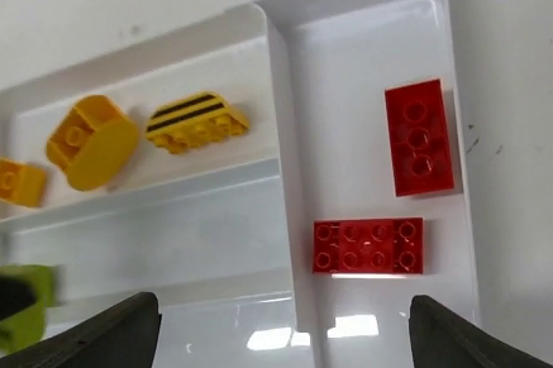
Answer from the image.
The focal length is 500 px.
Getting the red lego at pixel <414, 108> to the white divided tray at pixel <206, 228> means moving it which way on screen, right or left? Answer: Left.
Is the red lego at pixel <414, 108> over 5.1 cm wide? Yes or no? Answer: No.
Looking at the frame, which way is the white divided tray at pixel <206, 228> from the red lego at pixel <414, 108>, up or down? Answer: Down.
